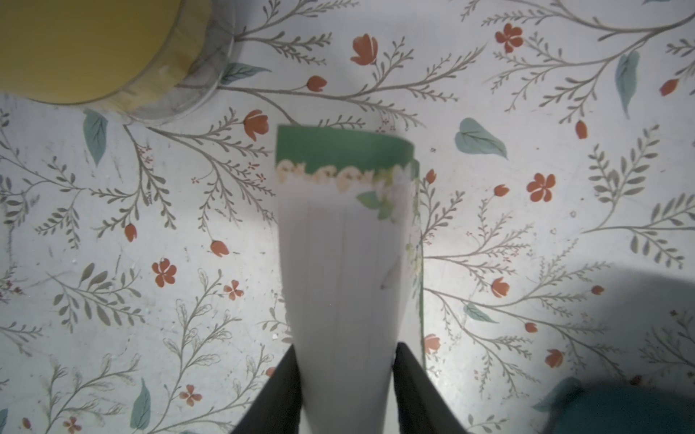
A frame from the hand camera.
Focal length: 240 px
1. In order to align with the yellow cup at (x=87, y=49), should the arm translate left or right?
Left.
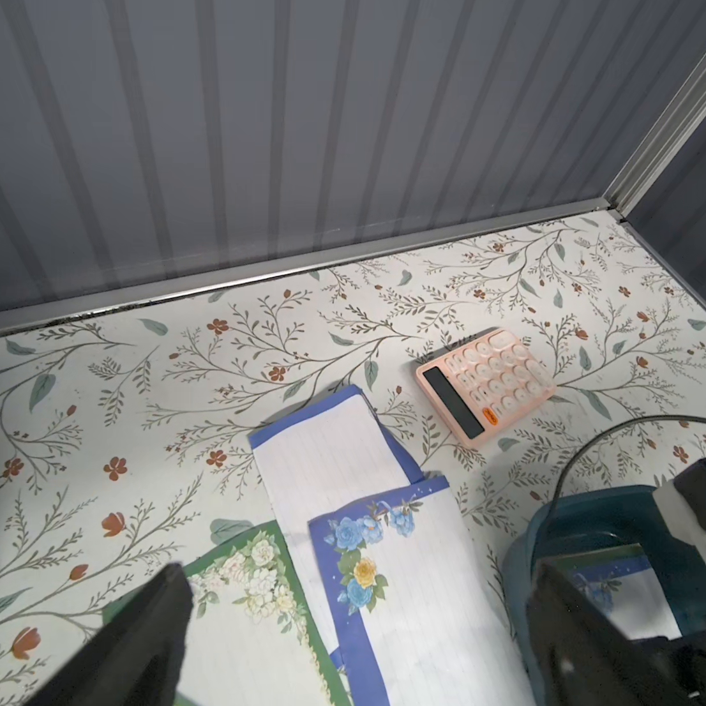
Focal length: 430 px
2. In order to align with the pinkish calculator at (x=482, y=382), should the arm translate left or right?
Right.
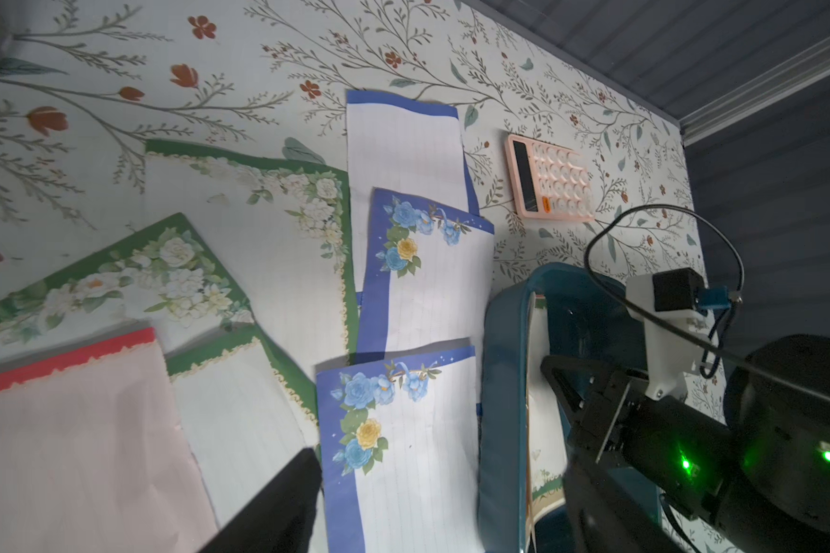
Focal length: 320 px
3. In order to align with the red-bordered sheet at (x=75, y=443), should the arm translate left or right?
Left.
